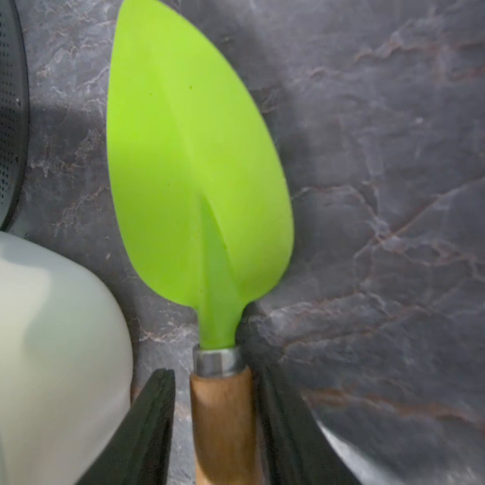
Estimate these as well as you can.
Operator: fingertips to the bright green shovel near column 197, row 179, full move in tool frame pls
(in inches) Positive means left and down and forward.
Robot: +0.3, -2.6, +0.7
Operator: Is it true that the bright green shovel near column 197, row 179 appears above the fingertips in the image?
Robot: yes
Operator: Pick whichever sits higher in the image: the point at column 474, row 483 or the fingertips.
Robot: the fingertips
